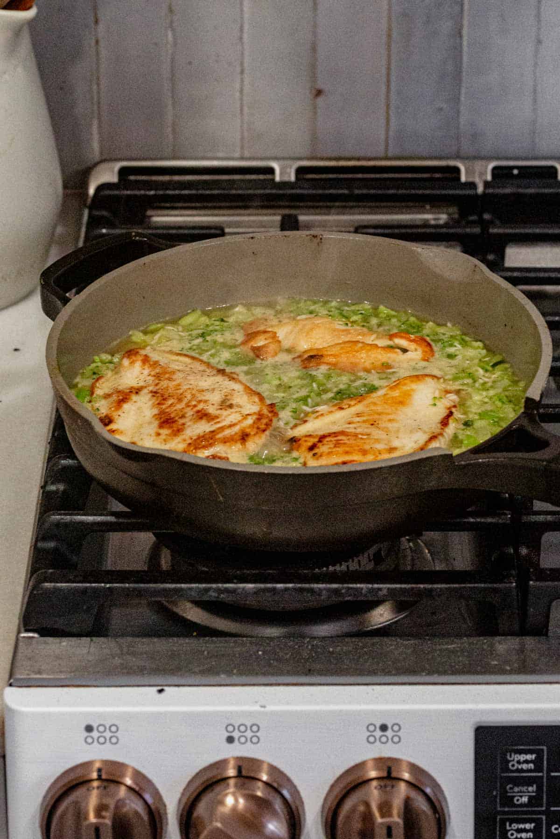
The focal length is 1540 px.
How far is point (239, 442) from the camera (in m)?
0.862
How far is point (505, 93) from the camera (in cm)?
126.0
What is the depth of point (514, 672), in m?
0.773
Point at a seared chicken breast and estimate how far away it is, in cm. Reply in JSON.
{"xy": [335, 345], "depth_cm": 97.5}
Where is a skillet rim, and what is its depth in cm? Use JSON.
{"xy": [289, 470], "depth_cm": 75.0}
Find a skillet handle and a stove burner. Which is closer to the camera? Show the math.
Skillet handle: pixel (92, 267), depth ≈ 101.4 cm
Stove burner: pixel (302, 611), depth ≈ 83.7 cm
Comparison: 83.7 < 101.4
Closer to the camera: stove burner
